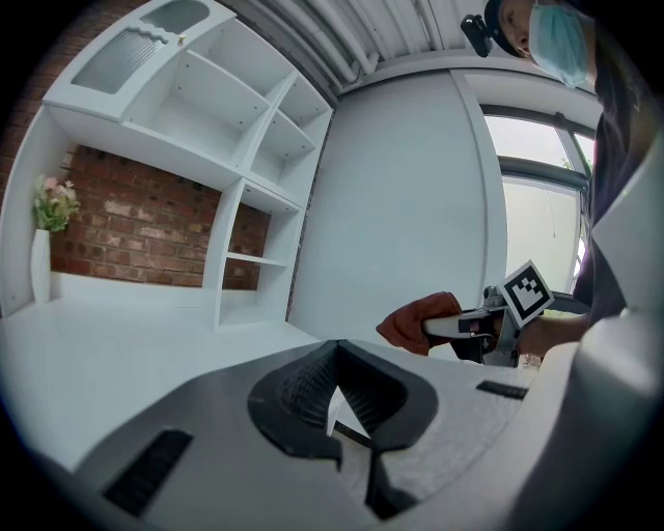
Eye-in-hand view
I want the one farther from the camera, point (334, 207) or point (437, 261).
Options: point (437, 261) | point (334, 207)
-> point (334, 207)
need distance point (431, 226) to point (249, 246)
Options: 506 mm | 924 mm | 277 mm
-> 924 mm
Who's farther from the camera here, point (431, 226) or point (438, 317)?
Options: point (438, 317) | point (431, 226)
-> point (431, 226)
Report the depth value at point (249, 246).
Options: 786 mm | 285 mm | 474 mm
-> 786 mm
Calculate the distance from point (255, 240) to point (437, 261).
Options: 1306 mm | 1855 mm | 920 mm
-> 920 mm
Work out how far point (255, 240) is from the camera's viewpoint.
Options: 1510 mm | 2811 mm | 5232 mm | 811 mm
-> 811 mm
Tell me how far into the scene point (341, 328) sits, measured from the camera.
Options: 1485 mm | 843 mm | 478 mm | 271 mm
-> 843 mm
